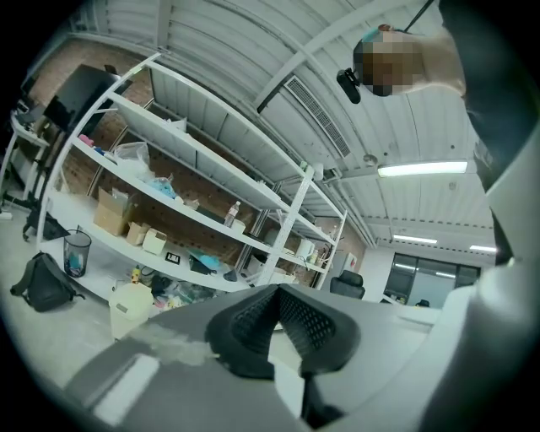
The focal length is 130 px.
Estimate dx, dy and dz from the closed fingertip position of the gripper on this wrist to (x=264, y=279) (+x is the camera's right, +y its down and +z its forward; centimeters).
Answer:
(-9.7, 49.0, 95.8)

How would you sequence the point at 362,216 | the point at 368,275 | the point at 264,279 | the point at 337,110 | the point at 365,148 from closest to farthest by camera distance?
1. the point at 264,279
2. the point at 337,110
3. the point at 365,148
4. the point at 362,216
5. the point at 368,275

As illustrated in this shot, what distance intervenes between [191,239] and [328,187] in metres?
2.30

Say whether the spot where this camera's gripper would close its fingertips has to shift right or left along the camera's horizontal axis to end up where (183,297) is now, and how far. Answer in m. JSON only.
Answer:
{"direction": "left", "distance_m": 0.802}

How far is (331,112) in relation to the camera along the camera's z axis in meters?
1.32

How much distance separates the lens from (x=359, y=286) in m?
1.39

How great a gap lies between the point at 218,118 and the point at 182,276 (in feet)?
4.35

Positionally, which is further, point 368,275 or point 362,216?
point 368,275

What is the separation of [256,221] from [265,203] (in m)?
0.36

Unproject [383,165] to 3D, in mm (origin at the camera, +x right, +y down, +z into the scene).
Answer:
(1431, -699, 1302)

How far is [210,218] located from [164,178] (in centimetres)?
41.1

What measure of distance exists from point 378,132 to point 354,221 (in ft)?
7.42

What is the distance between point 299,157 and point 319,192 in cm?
82.3

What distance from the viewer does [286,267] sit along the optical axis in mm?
2002

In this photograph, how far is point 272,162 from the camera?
1.32 meters

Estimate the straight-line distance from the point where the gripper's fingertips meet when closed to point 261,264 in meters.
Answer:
1.36

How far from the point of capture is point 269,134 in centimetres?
170.2

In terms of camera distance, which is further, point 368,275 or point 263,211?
point 368,275

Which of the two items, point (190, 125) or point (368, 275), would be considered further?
point (368, 275)

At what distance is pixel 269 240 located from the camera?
1.65 m

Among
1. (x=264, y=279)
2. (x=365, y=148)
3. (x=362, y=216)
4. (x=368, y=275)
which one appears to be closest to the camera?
(x=264, y=279)

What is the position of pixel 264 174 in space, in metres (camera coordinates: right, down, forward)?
(-0.133, -0.593, 1.635)

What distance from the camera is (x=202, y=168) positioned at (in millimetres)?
1123

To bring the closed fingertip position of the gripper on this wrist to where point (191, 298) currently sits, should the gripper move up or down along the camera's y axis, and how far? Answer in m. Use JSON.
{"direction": "down", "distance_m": 0.669}

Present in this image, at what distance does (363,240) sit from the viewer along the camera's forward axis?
3931mm

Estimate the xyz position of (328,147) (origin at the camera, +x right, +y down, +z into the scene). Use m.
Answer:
(0.767, -1.018, 1.592)

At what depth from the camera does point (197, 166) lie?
1.15 meters
